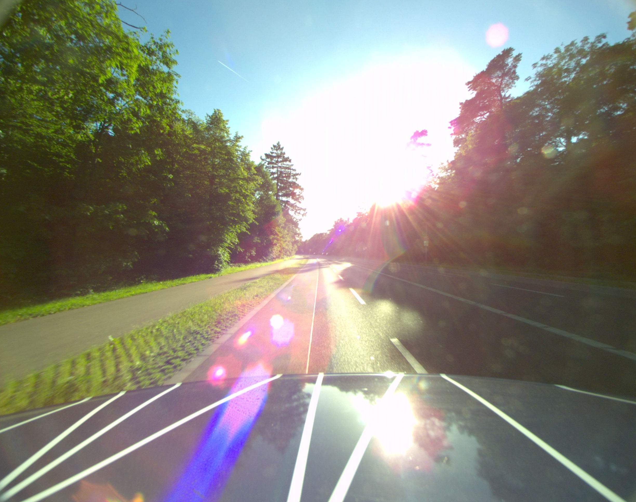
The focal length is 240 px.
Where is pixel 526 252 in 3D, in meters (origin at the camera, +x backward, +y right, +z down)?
(-17.63, 15.71, 0.15)

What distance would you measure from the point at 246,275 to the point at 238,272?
7.96 ft

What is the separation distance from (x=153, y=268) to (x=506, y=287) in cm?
1943

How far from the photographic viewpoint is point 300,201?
5670cm

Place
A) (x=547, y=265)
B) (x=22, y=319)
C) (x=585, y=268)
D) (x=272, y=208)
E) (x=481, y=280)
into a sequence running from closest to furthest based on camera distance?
1. (x=22, y=319)
2. (x=481, y=280)
3. (x=585, y=268)
4. (x=547, y=265)
5. (x=272, y=208)

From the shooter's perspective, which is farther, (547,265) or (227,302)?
(547,265)

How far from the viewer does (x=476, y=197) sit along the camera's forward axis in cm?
1988

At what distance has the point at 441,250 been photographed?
105 ft

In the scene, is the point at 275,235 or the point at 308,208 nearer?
the point at 275,235

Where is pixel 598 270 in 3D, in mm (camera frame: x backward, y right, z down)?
(-13841, 16694, 1184)

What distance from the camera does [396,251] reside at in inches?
1972

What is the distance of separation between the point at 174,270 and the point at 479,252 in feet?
94.6

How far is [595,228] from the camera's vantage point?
13200 millimetres

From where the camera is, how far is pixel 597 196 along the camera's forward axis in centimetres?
1295

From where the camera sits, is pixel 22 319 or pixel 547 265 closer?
pixel 22 319

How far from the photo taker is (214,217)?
16.7 m

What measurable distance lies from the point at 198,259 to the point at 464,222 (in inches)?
937

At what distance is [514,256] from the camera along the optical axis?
1997 cm

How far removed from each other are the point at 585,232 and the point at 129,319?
21596 mm

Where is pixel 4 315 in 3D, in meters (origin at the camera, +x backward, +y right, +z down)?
(-6.66, -8.66, 1.80)

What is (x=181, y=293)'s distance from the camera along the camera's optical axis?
10281 millimetres

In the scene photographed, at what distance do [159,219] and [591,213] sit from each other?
24249 millimetres

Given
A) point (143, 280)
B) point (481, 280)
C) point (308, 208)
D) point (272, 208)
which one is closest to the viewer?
point (481, 280)
